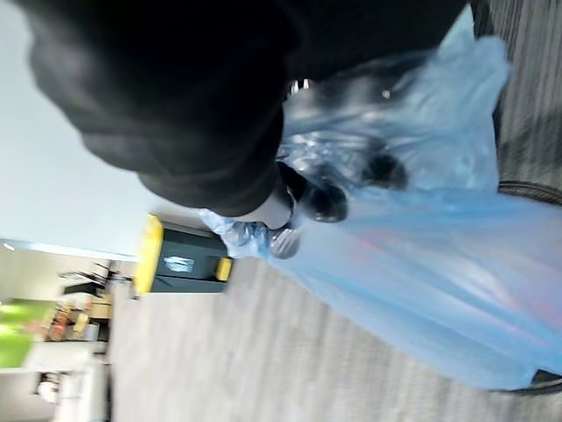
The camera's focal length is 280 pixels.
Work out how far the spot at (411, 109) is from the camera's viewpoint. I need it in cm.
9.4
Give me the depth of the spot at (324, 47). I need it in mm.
81
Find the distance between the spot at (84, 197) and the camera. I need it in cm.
129.3
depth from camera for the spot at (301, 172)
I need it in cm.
11.9
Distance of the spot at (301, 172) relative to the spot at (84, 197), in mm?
1465
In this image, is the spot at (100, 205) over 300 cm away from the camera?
No
